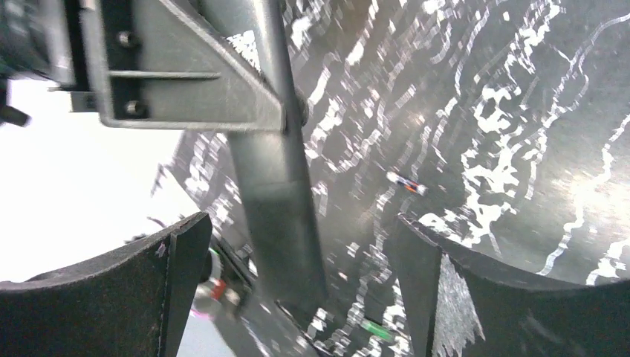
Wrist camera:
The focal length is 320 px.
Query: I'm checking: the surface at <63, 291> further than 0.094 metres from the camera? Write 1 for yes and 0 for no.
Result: 0
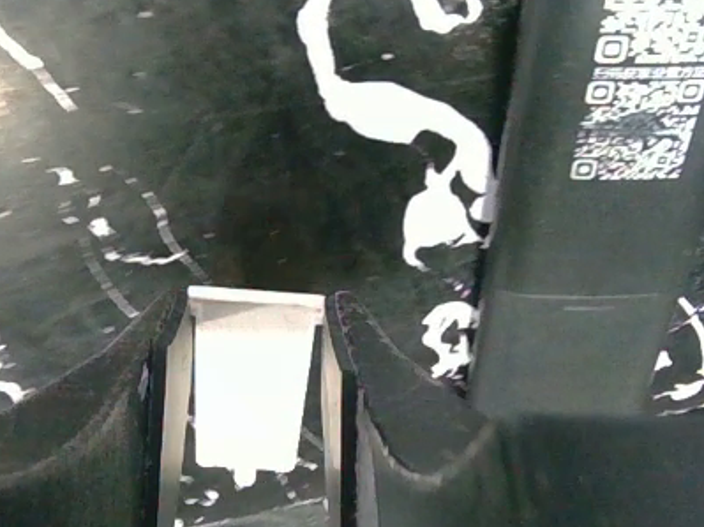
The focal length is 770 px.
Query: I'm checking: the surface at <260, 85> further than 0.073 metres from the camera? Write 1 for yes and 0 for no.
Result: 1
